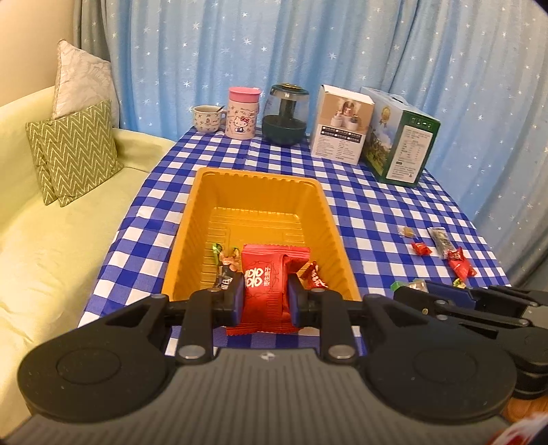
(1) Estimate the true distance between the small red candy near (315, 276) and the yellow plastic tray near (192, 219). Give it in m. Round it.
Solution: Straight-line distance, the small red candy near (315, 276) to the yellow plastic tray near (192, 219): 0.18 metres.
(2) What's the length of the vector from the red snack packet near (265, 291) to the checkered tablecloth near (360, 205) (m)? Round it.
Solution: The Euclidean distance from the red snack packet near (265, 291) to the checkered tablecloth near (360, 205) measures 0.43 metres.
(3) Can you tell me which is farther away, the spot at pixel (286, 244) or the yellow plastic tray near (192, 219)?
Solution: Comparing the yellow plastic tray near (192, 219) and the spot at pixel (286, 244), the more distant object is the spot at pixel (286, 244).
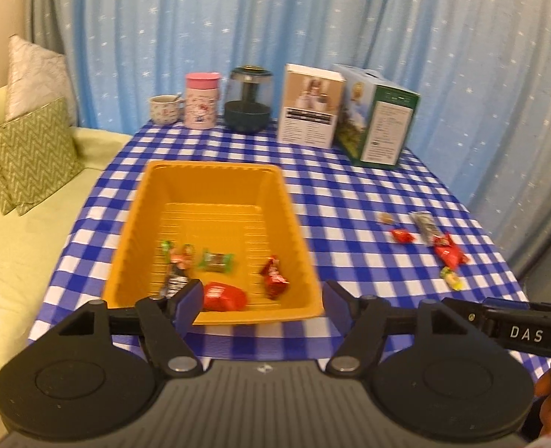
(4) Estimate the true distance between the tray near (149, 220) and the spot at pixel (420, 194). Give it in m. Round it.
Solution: Straight-line distance, the tray near (149, 220) to the spot at pixel (420, 194): 0.56 metres.
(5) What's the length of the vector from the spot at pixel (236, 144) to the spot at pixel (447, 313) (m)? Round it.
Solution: The Euclidean distance from the spot at pixel (236, 144) to the spot at pixel (447, 313) measures 0.60 metres.
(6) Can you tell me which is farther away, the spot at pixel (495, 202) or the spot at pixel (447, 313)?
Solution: Comparing the spot at pixel (447, 313) and the spot at pixel (495, 202), the more distant object is the spot at pixel (495, 202).
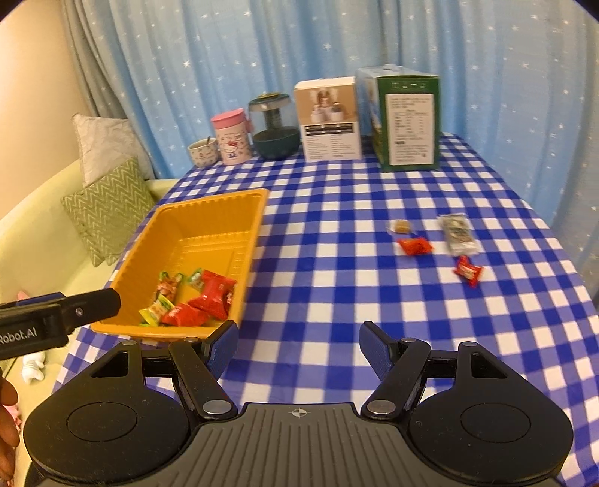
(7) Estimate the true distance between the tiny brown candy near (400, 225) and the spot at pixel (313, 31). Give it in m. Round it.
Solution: Straight-line distance, the tiny brown candy near (400, 225) to the spot at pixel (313, 31): 0.73 metres.
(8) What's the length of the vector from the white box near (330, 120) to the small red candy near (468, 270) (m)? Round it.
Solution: The Euclidean distance from the white box near (330, 120) to the small red candy near (468, 270) measures 0.43 metres.
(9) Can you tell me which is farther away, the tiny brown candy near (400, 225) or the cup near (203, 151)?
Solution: Comparing the cup near (203, 151) and the tiny brown candy near (400, 225), the more distant object is the cup.
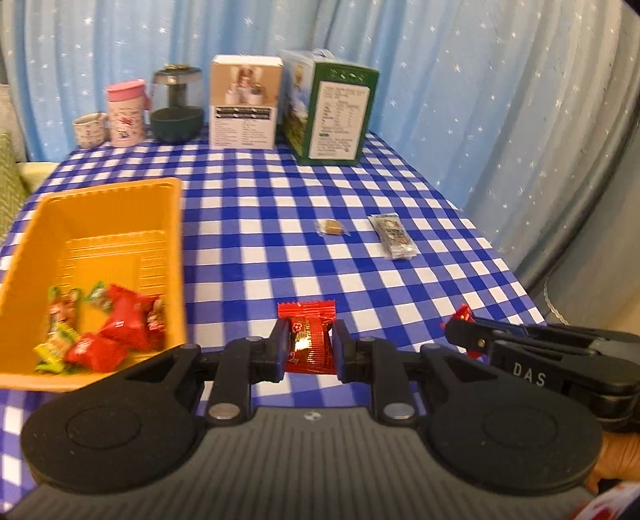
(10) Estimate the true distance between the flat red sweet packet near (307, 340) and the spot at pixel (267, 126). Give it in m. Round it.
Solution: Straight-line distance, the flat red sweet packet near (307, 340) to the spot at pixel (267, 126): 0.52 metres.
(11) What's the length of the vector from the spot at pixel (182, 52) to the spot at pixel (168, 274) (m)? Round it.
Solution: The Euclidean distance from the spot at pixel (182, 52) to the spot at pixel (168, 274) measures 0.77 metres.
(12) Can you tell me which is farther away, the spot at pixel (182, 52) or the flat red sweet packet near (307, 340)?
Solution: Comparing the flat red sweet packet near (307, 340) and the spot at pixel (182, 52), the more distant object is the spot at pixel (182, 52).
